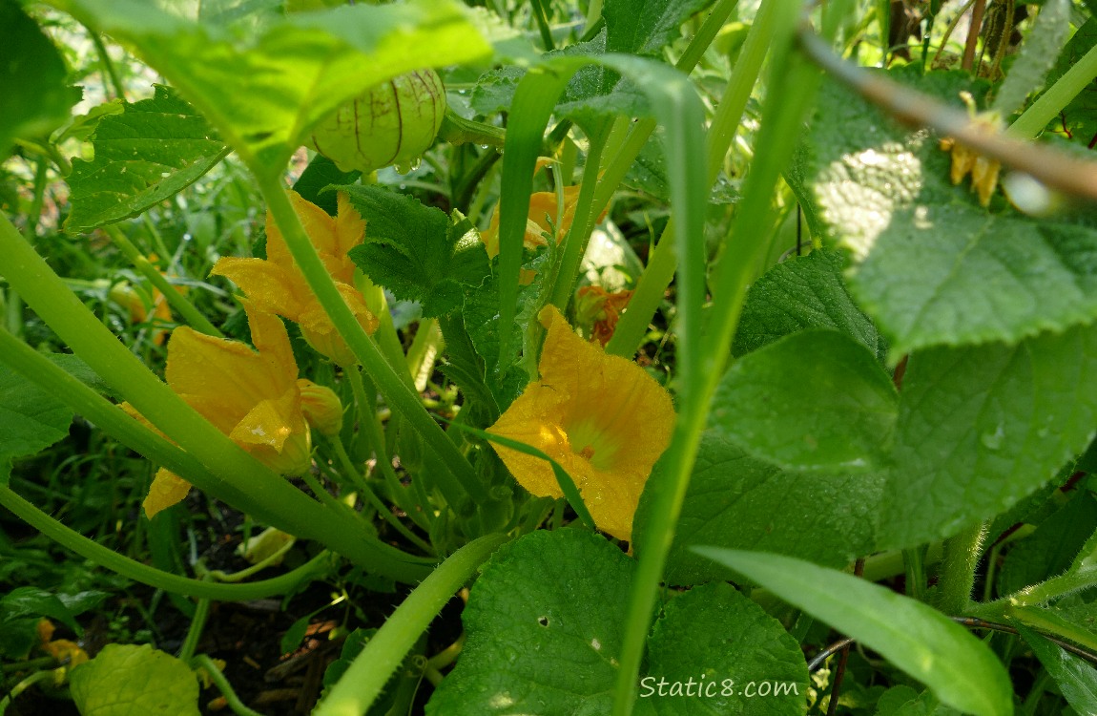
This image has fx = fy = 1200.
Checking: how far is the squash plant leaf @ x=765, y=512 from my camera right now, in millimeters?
roughly 603 millimeters
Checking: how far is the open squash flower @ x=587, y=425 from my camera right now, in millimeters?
roughly 764 millimeters
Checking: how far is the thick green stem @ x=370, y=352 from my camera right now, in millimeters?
roughly 613 millimeters
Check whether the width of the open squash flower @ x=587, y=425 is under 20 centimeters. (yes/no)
yes
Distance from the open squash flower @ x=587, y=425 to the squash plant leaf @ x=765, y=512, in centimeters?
roughly 18.5 centimeters
